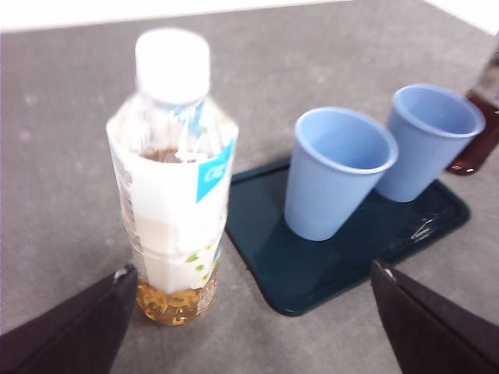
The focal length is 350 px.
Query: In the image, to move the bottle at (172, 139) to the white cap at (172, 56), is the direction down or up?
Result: up
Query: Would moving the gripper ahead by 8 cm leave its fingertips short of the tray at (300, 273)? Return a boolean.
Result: true
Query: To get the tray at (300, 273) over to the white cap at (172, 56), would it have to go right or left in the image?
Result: left
